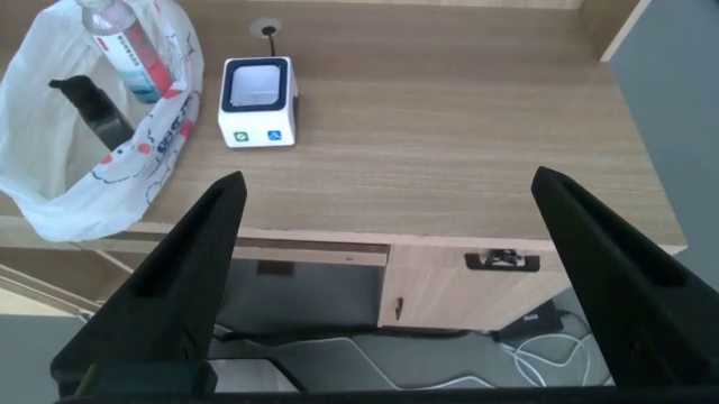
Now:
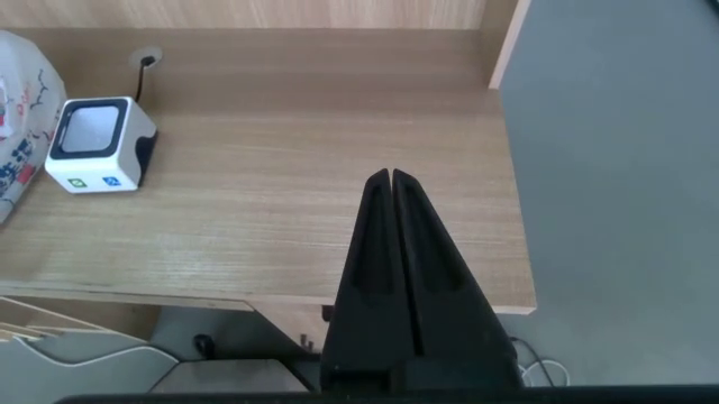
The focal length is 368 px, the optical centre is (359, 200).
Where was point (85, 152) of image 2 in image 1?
[255, 105]
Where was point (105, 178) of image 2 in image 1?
[269, 132]
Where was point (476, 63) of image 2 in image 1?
[582, 39]
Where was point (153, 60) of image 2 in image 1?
[274, 29]
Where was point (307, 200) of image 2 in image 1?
[457, 155]
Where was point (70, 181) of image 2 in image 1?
[235, 134]
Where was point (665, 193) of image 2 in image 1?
[695, 179]
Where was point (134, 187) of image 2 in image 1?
[292, 142]
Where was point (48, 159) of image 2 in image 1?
[221, 112]
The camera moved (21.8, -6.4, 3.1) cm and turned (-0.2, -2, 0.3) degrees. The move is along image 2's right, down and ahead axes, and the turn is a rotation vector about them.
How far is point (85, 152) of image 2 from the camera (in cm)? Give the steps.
Same point in image 1: (255, 105)
Lens distortion: small
With the camera's turn undone = (255, 105) rotated by (0.2, 2, -0.3) degrees = (268, 105)
Disparity in x = 268 - 85 = 183 px
Pixels from centre = 268 - 359 = -91 px
Depth = (focal length * move right - pixels from centre * move ahead) / disparity = (368 * 21.8 - (-91) * 3.1) / 183 = (8022.4 - (-282.1)) / 183 = 8304.5 / 183 = 45.4 cm
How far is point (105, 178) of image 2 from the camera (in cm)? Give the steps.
Same point in image 1: (269, 132)
Lens distortion: small
With the camera's turn undone = (269, 132) rotated by (0.2, 2, -0.3) degrees = (282, 132)
Disparity in x = 282 - 105 = 177 px
Pixels from centre = 282 - 359 = -77 px
Depth = (focal length * move right - pixels from centre * move ahead) / disparity = (368 * 21.8 - (-77) * 3.1) / 177 = (8022.4 - (-238.7)) / 177 = 8261.1 / 177 = 46.7 cm
